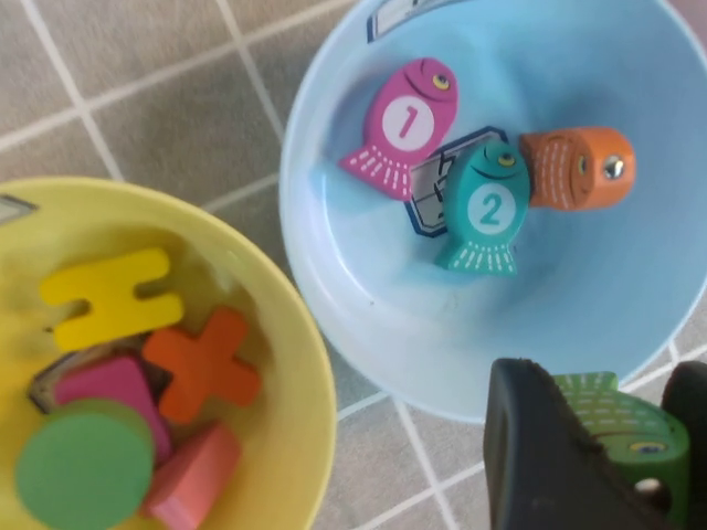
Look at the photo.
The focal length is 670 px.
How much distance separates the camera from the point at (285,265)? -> 8.3 inches
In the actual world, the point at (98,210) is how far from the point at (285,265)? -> 2.3 inches
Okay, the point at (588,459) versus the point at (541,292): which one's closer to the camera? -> the point at (588,459)
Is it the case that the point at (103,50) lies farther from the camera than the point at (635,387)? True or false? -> false
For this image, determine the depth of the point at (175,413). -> 7.6 inches
